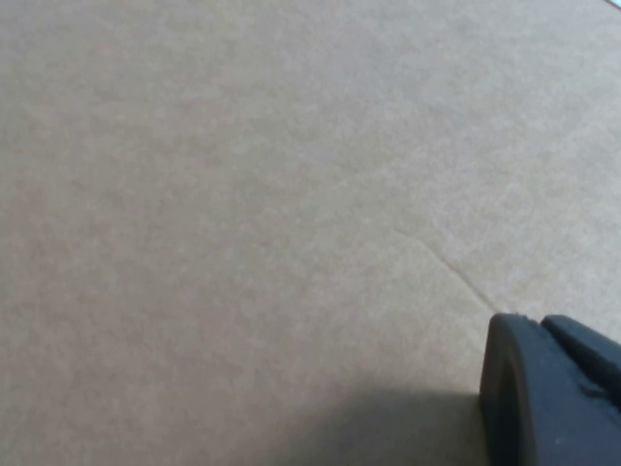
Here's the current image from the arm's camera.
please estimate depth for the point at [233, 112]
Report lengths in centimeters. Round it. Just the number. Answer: 16
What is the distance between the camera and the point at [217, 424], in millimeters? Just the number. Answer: 112
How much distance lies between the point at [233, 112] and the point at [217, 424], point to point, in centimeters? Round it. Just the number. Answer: 9
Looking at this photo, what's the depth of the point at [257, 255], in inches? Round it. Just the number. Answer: 5
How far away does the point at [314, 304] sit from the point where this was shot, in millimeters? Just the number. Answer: 130
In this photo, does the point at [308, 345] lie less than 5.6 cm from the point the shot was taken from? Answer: No
